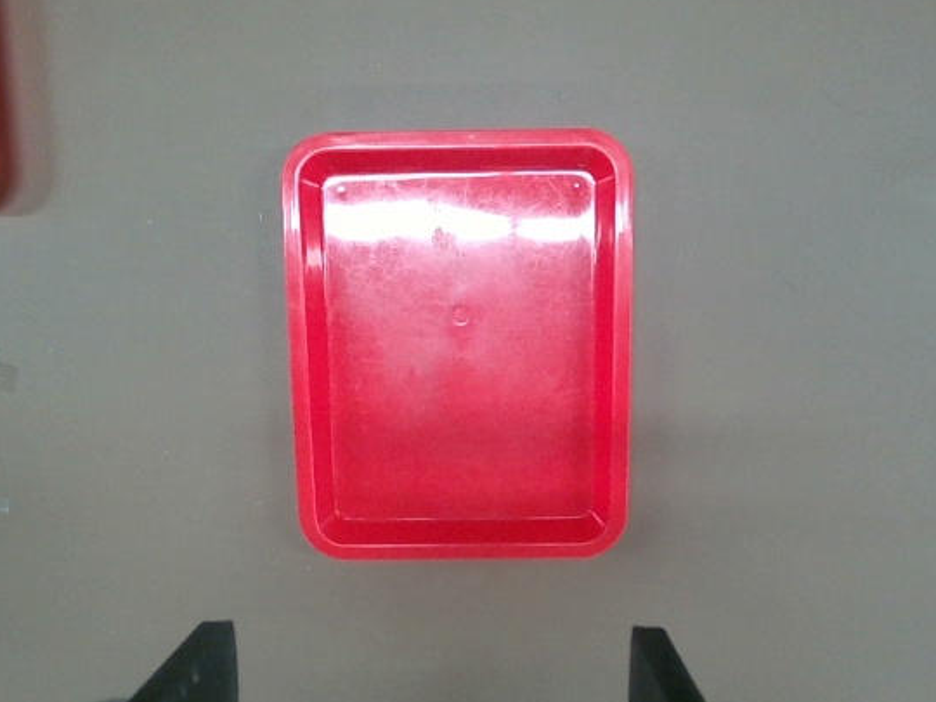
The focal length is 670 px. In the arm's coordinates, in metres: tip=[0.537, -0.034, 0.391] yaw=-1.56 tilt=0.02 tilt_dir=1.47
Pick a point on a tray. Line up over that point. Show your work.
Tray: at (461, 359)
Where the gripper would land: (475, 415)
Gap right in the image ≈ -0.010 m
Gap up in the image ≈ 0.047 m
Image right, in the arm's axes = (cos(yaw), sin(yaw)) = (cos(-1.56), sin(-1.56)) = (0.011, -1.000)
Image up, in the arm's axes = (-sin(yaw), cos(yaw)) = (1.000, 0.011)
Move = gap right * image right + gap up * image up = -0.010 * (0.011, -1.000) + 0.047 * (1.000, 0.011) = (0.047, 0.011) m
Goal = tip + move = (0.537, -0.034) + (0.047, 0.011) = (0.584, -0.023) m
Length of the move = sqrt(0.047^2 + 0.011^2) = 0.048 m
Already lined up (within 0.02 m)? 0.048 >= 0.02, so no
